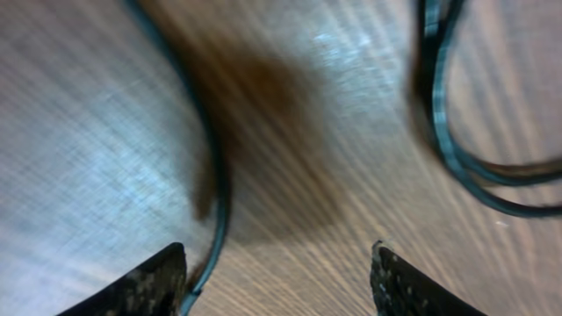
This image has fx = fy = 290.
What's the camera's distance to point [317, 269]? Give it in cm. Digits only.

12.8

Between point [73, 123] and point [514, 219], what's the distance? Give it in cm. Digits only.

17.7

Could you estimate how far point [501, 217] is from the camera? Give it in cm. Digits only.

12.6

